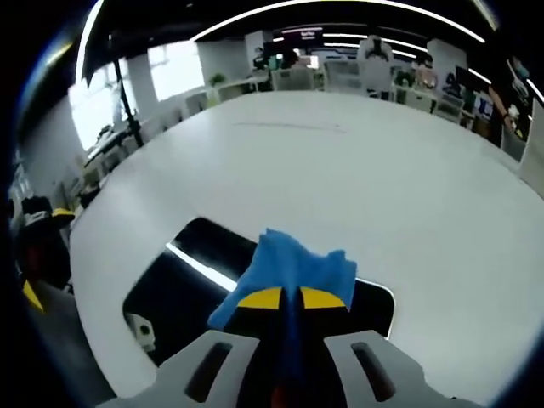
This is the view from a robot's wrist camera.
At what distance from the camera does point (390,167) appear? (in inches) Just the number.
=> 9.6
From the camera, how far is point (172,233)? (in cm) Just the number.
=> 19.1
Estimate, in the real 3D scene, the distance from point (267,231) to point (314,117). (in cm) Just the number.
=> 40.6
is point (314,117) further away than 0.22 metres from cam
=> yes
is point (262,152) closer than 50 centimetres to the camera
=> yes
